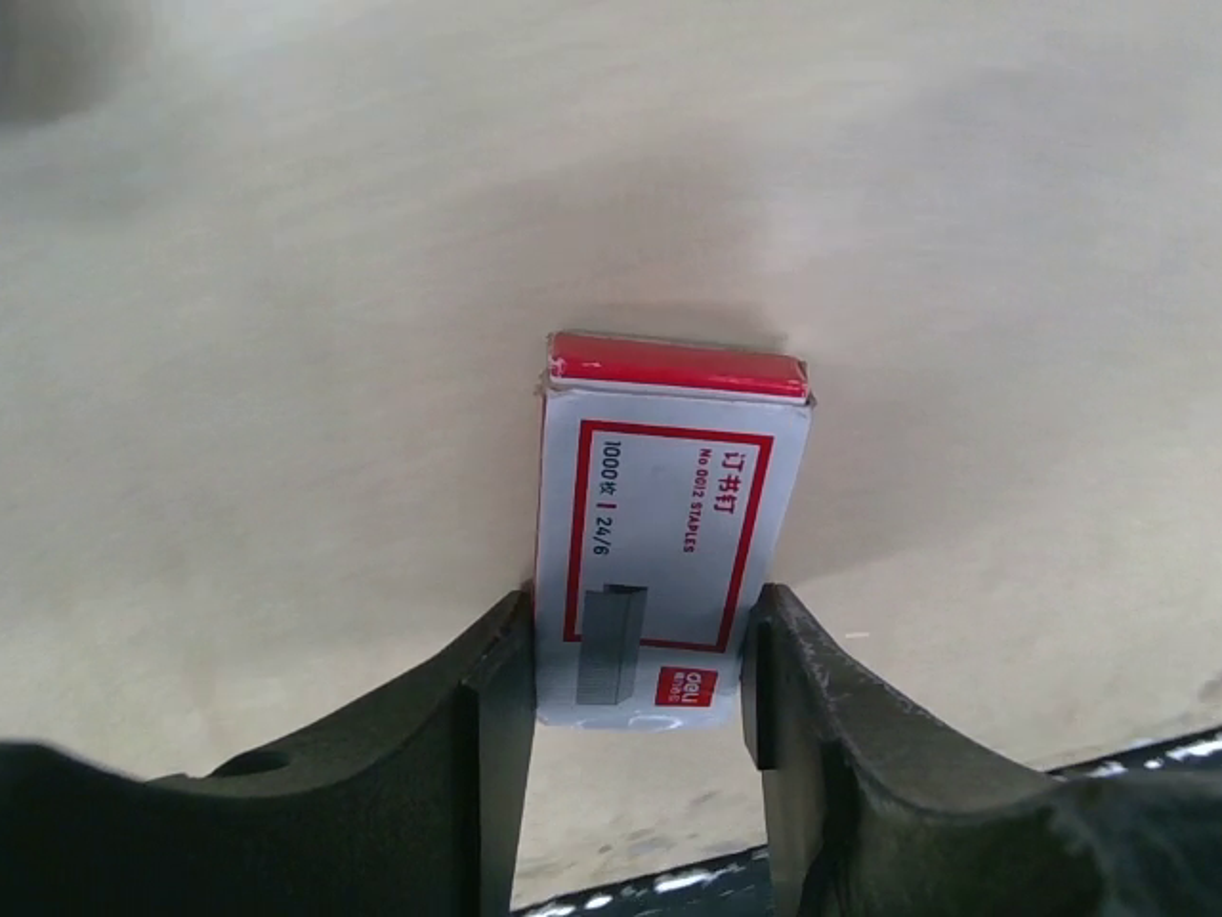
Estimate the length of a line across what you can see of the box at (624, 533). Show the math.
Real size ≈ 3.6 cm
Edge pixels: (539, 526), (774, 547)
Size in the image = √((774 − 539)² + (547 − 526)²) = 236 px
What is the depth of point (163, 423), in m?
0.12
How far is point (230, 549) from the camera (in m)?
0.14
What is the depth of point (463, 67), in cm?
10.2
